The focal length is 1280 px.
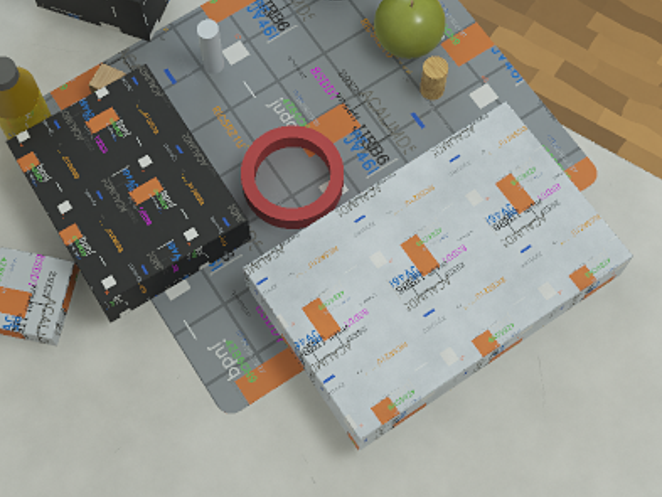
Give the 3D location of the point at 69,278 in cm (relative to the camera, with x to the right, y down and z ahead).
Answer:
(-25.1, 2.9, 122.0)

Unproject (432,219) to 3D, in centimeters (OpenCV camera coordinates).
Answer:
(9.5, -2.7, 120.9)

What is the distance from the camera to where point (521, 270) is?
3.913ft

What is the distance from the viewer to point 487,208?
3.979 ft

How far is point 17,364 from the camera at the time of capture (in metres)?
1.218

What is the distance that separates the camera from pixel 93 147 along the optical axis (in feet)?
4.034

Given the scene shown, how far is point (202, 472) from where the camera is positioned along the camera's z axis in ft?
3.892

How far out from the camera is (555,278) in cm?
119.0

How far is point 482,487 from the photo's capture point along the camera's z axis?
118.4cm

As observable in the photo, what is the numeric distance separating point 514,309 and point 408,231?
0.120 meters

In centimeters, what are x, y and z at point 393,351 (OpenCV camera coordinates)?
(5.6, 9.2, 116.7)

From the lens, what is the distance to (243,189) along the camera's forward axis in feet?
4.129

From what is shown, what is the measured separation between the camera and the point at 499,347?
46.37 inches
